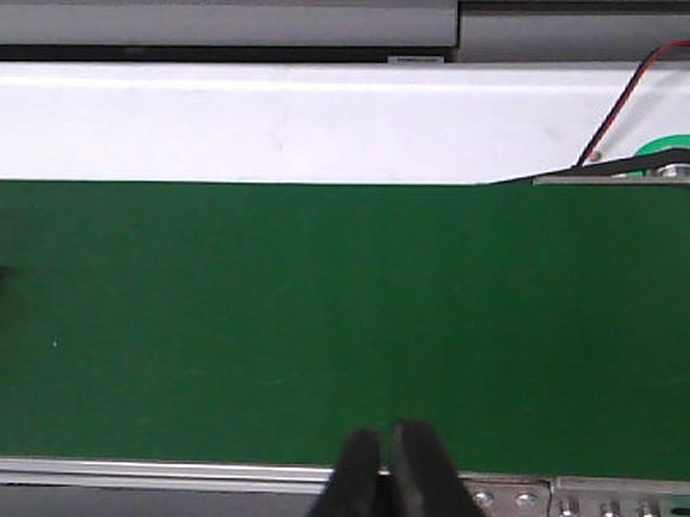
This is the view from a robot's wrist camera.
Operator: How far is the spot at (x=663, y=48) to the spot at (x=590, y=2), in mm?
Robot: Close to 55 millimeters.
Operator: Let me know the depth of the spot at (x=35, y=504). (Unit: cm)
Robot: Its depth is about 35.7 centimeters.
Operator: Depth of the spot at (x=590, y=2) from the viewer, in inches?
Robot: The spot at (x=590, y=2) sits about 20.8 inches away.
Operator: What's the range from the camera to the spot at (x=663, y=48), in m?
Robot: It's about 0.515 meters away.
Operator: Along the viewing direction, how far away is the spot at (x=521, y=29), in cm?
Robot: The depth is 54.9 centimeters.
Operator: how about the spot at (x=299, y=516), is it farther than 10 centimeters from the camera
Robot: yep
